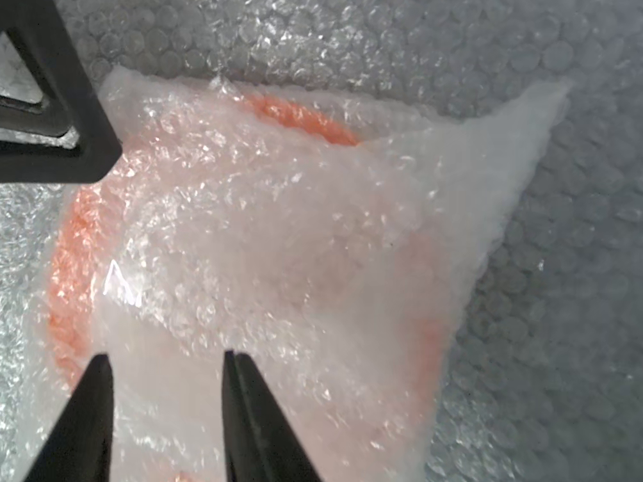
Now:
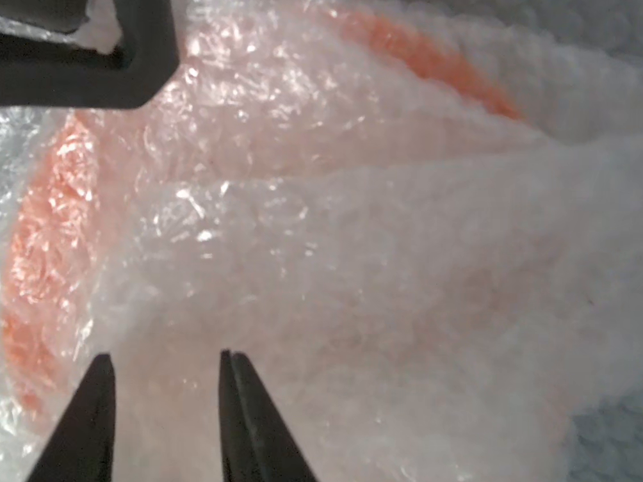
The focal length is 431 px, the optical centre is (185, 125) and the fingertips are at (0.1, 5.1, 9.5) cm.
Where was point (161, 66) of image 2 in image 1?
[108, 152]
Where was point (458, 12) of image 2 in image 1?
[314, 87]
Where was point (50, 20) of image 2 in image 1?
[45, 129]
